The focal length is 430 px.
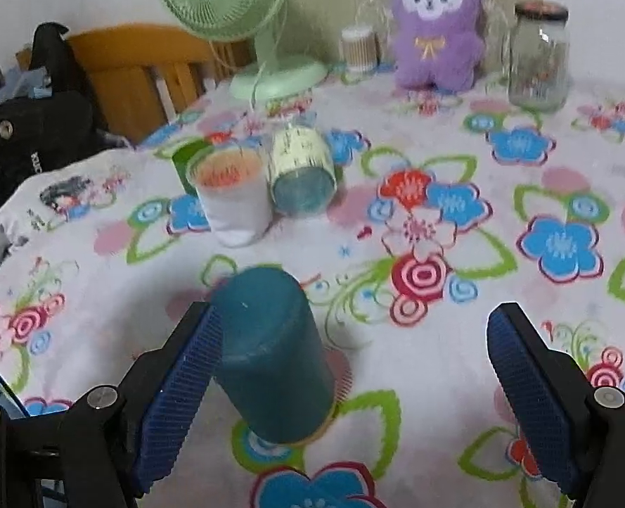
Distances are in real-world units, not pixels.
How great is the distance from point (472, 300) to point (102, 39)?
1.04 meters

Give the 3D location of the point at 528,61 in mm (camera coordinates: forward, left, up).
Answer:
(455, -270, 237)

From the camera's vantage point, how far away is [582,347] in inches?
10.14

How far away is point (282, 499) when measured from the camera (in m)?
0.23

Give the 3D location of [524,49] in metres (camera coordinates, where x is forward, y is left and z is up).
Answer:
(0.450, -0.265, 0.252)

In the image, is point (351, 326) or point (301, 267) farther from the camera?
point (301, 267)

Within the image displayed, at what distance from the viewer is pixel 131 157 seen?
591 millimetres

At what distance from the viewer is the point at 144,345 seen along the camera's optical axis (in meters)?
0.34

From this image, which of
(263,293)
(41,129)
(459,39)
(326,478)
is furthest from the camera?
(459,39)

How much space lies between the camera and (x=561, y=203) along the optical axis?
1.199 feet

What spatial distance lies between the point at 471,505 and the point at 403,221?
0.26 meters

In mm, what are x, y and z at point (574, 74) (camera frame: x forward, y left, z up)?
(551, -413, 276)

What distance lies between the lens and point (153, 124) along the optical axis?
1.04 meters

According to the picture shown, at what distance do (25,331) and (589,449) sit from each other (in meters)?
0.46

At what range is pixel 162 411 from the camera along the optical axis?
8.1cm

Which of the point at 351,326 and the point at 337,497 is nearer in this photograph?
the point at 337,497

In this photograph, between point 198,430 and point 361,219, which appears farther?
point 361,219

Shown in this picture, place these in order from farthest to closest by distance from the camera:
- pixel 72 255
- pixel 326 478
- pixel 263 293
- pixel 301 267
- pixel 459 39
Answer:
pixel 459 39, pixel 72 255, pixel 301 267, pixel 326 478, pixel 263 293

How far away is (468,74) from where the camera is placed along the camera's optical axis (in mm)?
553

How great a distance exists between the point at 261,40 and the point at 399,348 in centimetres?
56.8

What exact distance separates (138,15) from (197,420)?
932 millimetres

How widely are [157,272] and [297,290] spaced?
23.4 cm

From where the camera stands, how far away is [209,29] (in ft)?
1.88
